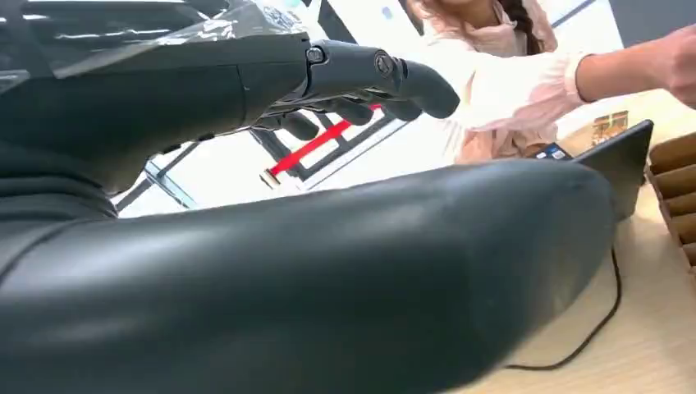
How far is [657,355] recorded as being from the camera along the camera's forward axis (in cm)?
33.8

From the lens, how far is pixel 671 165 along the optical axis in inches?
14.63

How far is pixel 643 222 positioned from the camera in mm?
441

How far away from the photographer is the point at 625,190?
0.385m

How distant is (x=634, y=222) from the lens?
45.0 centimetres

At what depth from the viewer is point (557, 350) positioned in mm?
400

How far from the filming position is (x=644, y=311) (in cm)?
37.0

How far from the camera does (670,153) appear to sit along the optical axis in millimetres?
366

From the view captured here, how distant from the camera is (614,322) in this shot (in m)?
0.382
